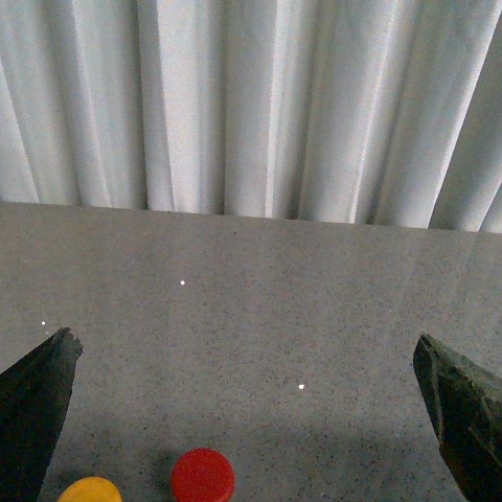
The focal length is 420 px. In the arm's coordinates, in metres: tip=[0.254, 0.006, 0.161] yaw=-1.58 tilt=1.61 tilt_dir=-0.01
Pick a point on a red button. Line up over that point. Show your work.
Red button: pixel (204, 475)
Spot straight below the gripper: below the image
Gap right in the image ≈ -0.004 m
Gap up in the image ≈ 0.076 m
Image right, in the arm's axes = (cos(yaw), sin(yaw)) = (cos(-1.58), sin(-1.58)) = (-0.009, -1.000)
Image up, in the arm's axes = (-sin(yaw), cos(yaw)) = (1.000, -0.009)
Move = gap right × image right + gap up × image up = -0.004 × (-0.009, -1.000) + 0.076 × (1.000, -0.009) = (0.076, 0.003) m
New position = tip + move = (0.254, 0.006) + (0.076, 0.003) = (0.330, 0.009) m
Length of the move = √(0.076² + 0.003²) = 0.076 m
Lined up before moving (within 0.02 m)? 0.076 ≥ 0.02, so no
